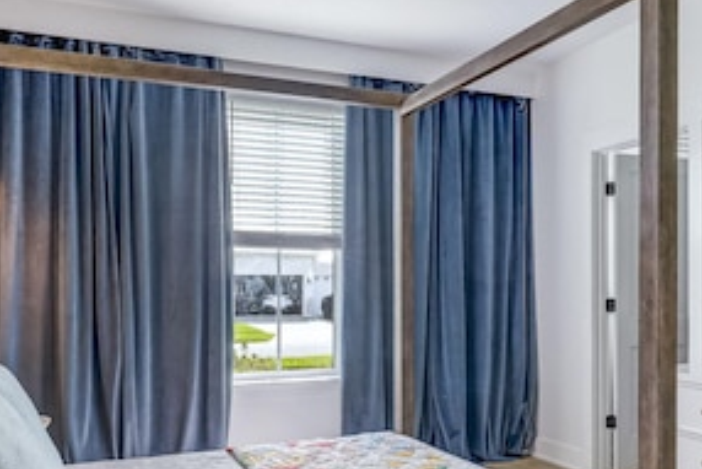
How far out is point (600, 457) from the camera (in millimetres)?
4268

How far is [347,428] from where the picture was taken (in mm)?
4312

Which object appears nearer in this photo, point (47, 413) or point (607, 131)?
point (47, 413)

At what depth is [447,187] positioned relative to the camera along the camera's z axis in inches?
183

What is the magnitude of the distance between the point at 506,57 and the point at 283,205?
80.5 inches

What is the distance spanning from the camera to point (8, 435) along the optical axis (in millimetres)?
1778

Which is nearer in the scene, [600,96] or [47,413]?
[47,413]

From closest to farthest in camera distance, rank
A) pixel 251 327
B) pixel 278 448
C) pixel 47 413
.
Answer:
pixel 278 448, pixel 47 413, pixel 251 327

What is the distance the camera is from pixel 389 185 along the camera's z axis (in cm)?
448

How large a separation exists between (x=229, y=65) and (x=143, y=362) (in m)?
1.80

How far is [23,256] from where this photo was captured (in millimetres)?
3603

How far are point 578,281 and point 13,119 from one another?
343 cm

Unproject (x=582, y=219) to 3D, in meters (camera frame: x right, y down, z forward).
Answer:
(1.48, -0.08, 4.52)

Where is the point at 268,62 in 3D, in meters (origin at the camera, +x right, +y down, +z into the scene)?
(-0.48, -0.99, 4.26)

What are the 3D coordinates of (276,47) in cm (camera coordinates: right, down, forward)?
(-45, -108, 431)

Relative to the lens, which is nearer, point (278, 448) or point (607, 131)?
point (278, 448)

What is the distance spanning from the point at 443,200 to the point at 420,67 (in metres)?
0.89

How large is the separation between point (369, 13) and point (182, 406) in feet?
7.89

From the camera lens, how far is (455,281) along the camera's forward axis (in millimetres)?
4564

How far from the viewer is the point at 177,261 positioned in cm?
392

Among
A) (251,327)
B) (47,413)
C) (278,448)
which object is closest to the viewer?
(278,448)

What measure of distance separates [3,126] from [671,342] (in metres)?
3.30

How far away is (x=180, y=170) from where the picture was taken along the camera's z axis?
3.96 m
